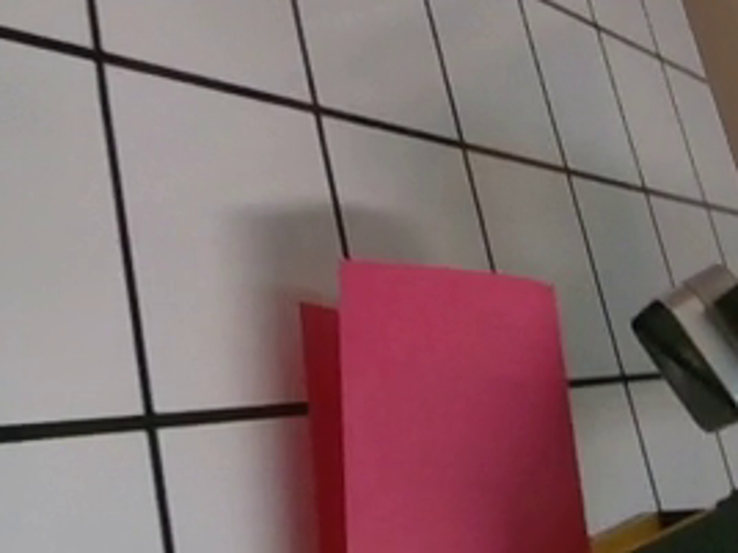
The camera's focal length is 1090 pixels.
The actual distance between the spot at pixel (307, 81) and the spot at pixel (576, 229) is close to 20.1 cm.
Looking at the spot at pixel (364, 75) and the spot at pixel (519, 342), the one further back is the spot at pixel (364, 75).
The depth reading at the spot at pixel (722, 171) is 75.9 cm.
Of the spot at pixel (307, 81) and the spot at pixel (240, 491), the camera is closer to the spot at pixel (240, 491).
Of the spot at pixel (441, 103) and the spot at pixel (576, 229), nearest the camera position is the spot at pixel (441, 103).
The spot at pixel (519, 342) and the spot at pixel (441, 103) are 14.3 cm apart.
